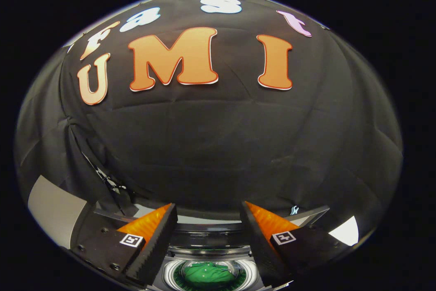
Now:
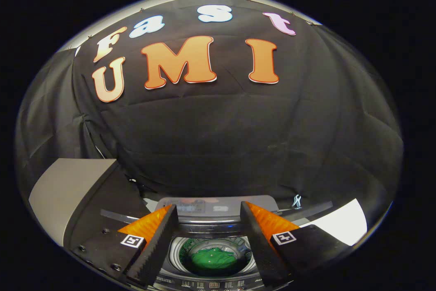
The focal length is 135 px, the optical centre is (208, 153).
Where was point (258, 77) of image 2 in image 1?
[269, 81]
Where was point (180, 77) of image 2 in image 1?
[173, 78]
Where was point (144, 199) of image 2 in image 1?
[136, 205]
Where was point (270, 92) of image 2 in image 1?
[281, 101]
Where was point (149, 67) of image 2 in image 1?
[136, 64]
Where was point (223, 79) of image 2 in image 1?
[227, 81]
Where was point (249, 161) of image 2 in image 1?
[249, 174]
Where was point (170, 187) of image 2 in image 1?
[161, 196]
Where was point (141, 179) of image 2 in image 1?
[131, 185]
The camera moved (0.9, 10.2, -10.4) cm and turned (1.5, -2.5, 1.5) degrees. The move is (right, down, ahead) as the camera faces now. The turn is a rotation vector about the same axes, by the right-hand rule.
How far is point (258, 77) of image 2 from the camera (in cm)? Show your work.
In image 1: (269, 81)
Lens distortion: too large to triangulate
Depth ≈ 53.8 cm
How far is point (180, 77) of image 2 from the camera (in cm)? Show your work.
In image 1: (173, 78)
Lens distortion: too large to triangulate
Depth ≈ 57.3 cm
